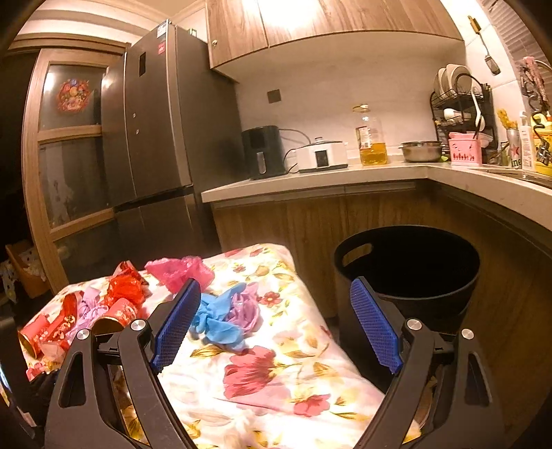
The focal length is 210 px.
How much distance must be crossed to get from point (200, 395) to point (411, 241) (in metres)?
0.401

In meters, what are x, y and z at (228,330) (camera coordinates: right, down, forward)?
(-0.056, 0.127, 0.235)

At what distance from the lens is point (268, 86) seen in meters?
1.236

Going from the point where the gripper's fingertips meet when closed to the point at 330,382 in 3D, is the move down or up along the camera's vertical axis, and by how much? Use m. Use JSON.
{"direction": "down", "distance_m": 0.123}

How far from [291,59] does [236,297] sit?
1.356 meters

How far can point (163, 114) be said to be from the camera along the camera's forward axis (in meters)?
0.765

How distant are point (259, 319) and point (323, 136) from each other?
3.991 ft

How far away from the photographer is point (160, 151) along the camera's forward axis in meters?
0.825

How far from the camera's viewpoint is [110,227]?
3.735ft

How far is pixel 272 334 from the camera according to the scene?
0.260 metres

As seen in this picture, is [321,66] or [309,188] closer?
[309,188]

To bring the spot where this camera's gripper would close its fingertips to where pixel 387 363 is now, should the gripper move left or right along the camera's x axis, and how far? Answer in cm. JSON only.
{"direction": "right", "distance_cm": 4.3}

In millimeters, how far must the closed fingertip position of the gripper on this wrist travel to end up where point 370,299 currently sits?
60

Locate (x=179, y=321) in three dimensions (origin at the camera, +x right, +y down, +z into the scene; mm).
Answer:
(-44, 44, 84)

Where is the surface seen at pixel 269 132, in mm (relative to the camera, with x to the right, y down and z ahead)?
(-28, -537, 1145)

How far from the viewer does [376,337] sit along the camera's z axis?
0.250ft

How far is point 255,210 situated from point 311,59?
3.389 feet

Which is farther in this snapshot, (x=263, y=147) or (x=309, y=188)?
(x=263, y=147)

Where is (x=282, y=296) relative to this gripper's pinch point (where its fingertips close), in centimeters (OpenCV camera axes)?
(1.2, 8.3, 22.2)

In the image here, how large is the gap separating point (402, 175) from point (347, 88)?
800mm

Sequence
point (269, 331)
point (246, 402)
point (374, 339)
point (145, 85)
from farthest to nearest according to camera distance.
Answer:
point (145, 85)
point (269, 331)
point (246, 402)
point (374, 339)

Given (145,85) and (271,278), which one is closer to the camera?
(271,278)

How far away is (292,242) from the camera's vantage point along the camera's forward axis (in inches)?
35.85

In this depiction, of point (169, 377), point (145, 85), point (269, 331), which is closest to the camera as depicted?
point (169, 377)

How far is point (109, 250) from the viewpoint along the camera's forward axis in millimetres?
1125

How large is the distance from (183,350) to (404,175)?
0.820m

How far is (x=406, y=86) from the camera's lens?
948 millimetres
